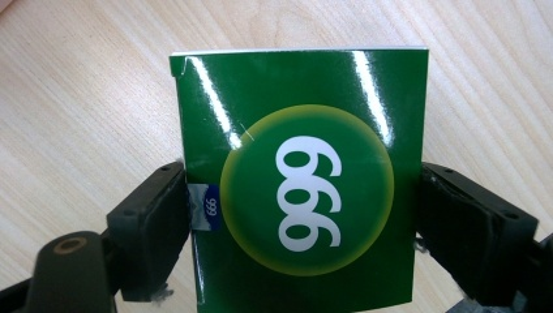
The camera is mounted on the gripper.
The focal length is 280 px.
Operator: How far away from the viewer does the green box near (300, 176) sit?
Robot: 8.1 centimeters
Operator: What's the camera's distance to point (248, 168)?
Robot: 8.0 centimeters
